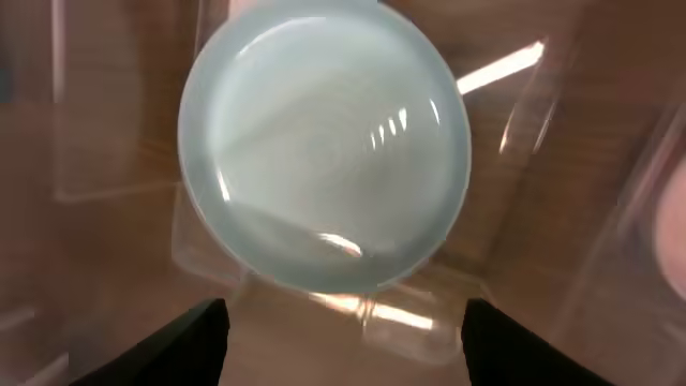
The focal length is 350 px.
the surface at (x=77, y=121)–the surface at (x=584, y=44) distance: 37.1 cm
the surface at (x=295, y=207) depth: 22.9 cm
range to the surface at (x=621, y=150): 19.6 cm
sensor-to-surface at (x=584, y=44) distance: 18.8 cm
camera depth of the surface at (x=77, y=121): 29.2 cm
